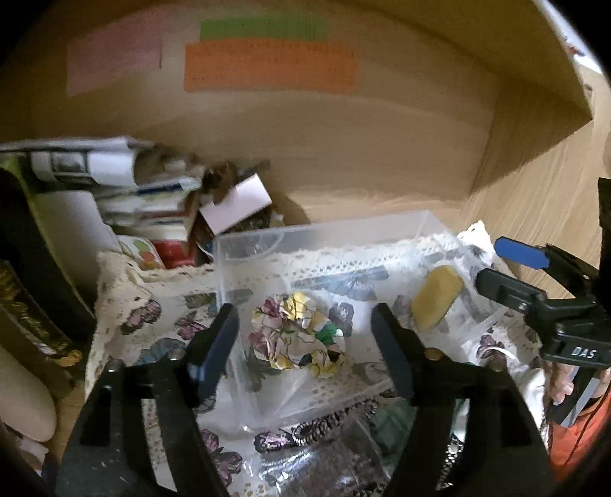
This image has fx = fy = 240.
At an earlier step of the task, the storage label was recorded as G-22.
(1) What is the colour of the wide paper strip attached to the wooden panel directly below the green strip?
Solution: The wide paper strip is orange.
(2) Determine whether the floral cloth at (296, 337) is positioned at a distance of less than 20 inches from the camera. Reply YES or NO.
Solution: YES
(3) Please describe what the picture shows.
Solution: The picture shows black gripper fingers in front of an open transparent container holding a crumpled floral item and a yellowish object, set on a lace-edged floral cloth against a wooden panel, with a stack of papers to the left and another black device at the right.
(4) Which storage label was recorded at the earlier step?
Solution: Storage label G-22.
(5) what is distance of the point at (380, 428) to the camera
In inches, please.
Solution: 5.5 inches
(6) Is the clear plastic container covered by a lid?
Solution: No, the clear plastic container is open at the top.
